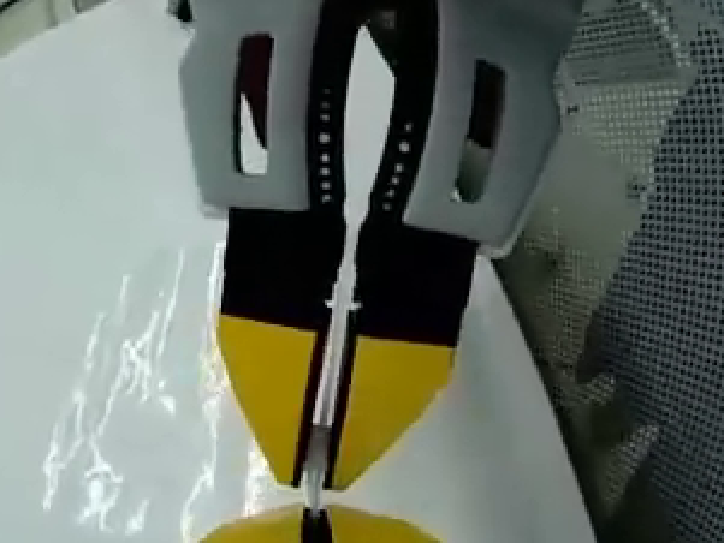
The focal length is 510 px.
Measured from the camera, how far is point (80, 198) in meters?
0.349

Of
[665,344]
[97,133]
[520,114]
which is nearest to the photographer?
[520,114]

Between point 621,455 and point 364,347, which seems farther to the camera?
point 621,455

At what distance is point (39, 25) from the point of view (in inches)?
109.45

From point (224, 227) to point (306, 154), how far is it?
0.708 feet

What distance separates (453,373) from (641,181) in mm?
124

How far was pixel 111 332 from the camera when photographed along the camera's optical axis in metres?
0.274

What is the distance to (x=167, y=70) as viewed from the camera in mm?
432

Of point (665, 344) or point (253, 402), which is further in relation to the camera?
point (665, 344)

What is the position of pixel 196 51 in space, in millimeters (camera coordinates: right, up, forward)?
(-34, 46, 95)

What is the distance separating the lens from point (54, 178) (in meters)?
0.373

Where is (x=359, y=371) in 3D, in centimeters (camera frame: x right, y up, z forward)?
(0.0, -2.3, 11.6)

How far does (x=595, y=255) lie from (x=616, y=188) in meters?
0.035

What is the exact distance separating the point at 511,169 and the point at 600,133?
0.151 meters

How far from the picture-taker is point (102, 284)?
0.296 meters

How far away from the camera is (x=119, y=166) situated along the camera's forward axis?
36.1 cm

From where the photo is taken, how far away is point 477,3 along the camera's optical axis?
8.7 cm

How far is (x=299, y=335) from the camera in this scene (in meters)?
0.114

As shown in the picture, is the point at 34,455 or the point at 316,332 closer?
the point at 316,332

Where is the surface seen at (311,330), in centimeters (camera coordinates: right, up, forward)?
(-1.1, -1.3, 11.4)

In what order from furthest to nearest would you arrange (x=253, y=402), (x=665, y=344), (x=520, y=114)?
(x=665, y=344) > (x=253, y=402) > (x=520, y=114)

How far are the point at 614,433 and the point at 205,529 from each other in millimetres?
200
